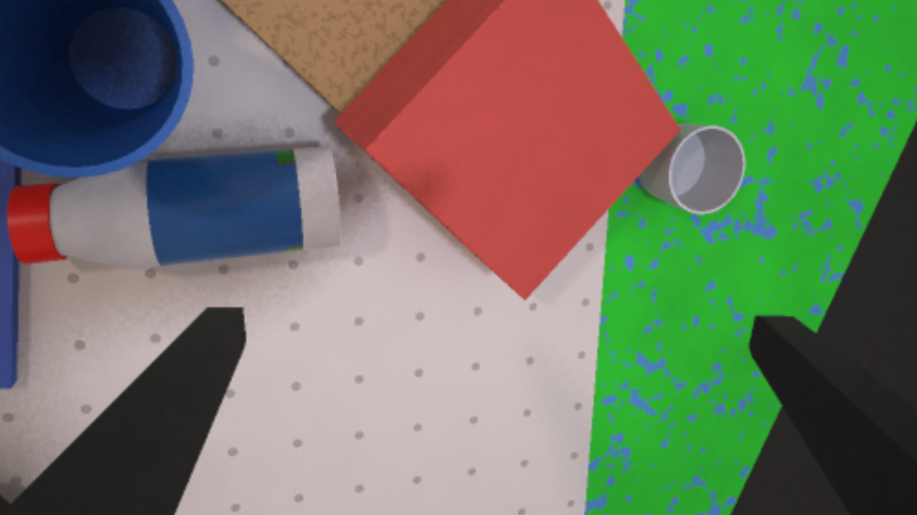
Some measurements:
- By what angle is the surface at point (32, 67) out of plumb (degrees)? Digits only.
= 6
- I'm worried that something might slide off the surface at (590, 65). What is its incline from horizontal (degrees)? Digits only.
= 12
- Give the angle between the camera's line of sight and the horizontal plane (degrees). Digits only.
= 66
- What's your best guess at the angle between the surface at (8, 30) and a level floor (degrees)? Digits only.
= 84
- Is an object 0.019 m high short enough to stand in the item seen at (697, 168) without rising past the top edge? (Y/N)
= Y.
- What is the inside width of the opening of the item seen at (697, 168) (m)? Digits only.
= 0.041
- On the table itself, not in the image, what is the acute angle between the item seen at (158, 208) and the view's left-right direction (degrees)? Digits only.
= 2
